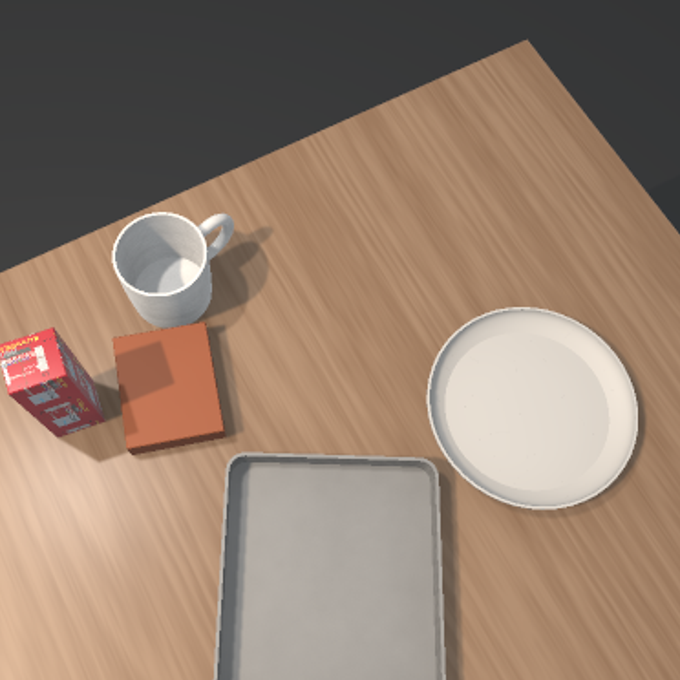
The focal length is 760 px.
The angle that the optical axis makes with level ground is 68 degrees.
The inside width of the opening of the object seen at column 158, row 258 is 0.07 m.
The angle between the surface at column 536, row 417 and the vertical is 90 degrees.
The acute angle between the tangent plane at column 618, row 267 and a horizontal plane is 0 degrees.
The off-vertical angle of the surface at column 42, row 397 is 0 degrees.
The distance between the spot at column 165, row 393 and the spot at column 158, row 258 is 0.13 m.
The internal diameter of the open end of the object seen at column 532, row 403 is 0.17 m.
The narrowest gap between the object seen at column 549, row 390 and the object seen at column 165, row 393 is 0.17 m.
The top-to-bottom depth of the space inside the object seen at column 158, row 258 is 0.07 m.
